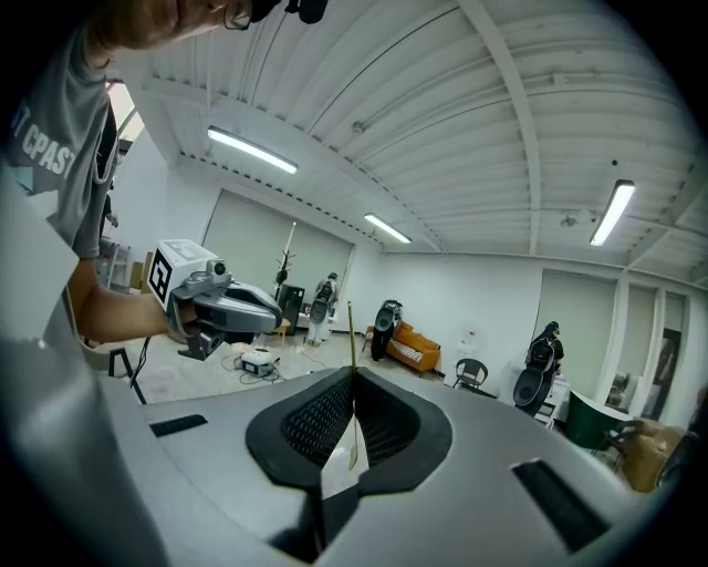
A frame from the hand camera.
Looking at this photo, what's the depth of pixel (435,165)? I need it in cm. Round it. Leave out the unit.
155
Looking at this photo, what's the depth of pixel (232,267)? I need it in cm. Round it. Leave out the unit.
301
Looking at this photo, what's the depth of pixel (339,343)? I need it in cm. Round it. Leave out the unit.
376
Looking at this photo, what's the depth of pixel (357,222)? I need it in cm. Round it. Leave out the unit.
386
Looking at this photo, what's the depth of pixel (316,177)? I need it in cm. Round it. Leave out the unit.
241
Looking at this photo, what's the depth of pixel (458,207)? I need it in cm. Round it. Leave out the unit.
214
